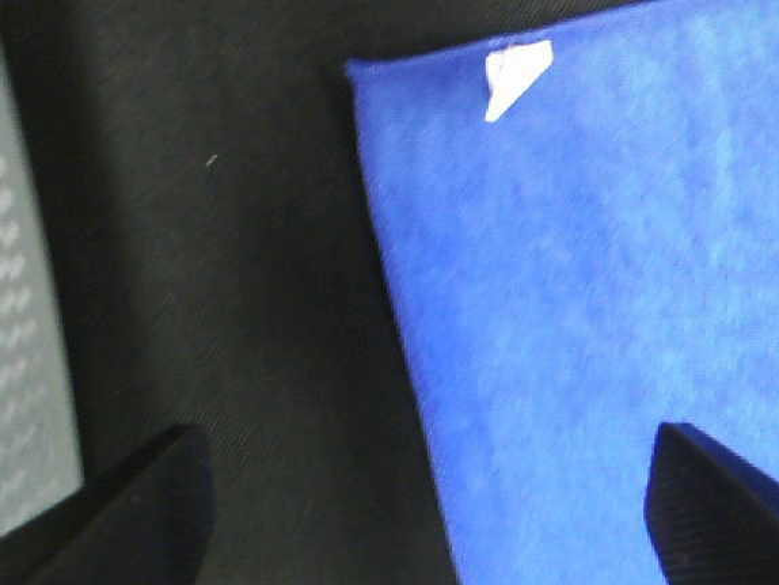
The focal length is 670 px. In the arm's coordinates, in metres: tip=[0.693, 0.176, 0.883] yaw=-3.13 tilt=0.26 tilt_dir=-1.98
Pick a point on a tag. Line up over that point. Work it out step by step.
Tag: at (515, 73)
Spot straight below the gripper: (383, 327)
Gap right in the image ≈ 0.050 m
Gap up in the image ≈ 0.101 m
Image right, in the arm's axes = (cos(yaw), sin(yaw)) = (cos(-3.13), sin(-3.13)) = (-1.000, -0.012)
Image up, in the arm's axes = (-sin(yaw), cos(yaw)) = (0.012, -1.000)
Move = gap right * image right + gap up * image up = 0.050 * (-1.000, -0.012) + 0.101 * (0.012, -1.000) = (-0.049, -0.102) m
Target = tip + move = (0.693, 0.176) + (-0.049, -0.102) = (0.644, 0.074) m
Length of the move = sqrt((-0.049)^2 + (-0.102)^2) = 0.113 m
Lined up before moving (within 0.02 m)? 0.113 >= 0.02, so no
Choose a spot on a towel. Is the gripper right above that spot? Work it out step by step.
Towel: at (623, 300)
Spot straight below the gripper: (383, 327)
Gap right in the image ≈ 0.099 m
Gap up in the image ≈ 0.012 m
Image right, in the arm's axes = (cos(yaw), sin(yaw)) = (cos(-3.13), sin(-3.13)) = (-1.000, -0.012)
Image up, in the arm's axes = (-sin(yaw), cos(yaw)) = (0.012, -1.000)
Move = gap right * image right + gap up * image up = 0.099 * (-1.000, -0.012) + 0.012 * (0.012, -1.000) = (-0.099, -0.013) m
Target = tip + move = (0.693, 0.176) + (-0.099, -0.013) = (0.594, 0.163) m
Length of the move = sqrt((-0.099)^2 + (-0.013)^2) = 0.100 m
Lined up (within 0.02 m)? 0.100 >= 0.02, so no
